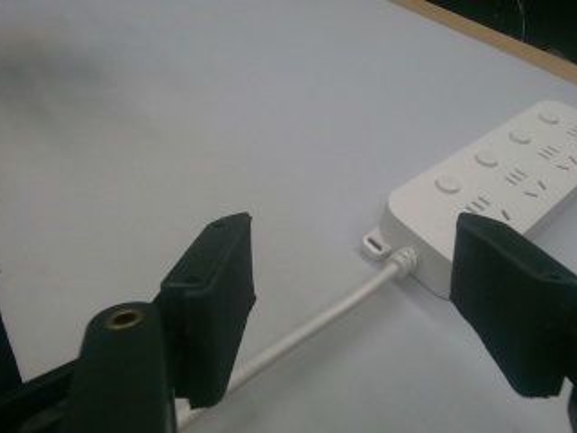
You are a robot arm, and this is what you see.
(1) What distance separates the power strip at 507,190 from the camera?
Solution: 0.226 meters.
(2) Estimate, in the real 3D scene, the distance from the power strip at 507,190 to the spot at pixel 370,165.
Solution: They're about 0.096 meters apart.
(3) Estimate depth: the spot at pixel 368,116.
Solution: Its depth is about 0.330 meters.
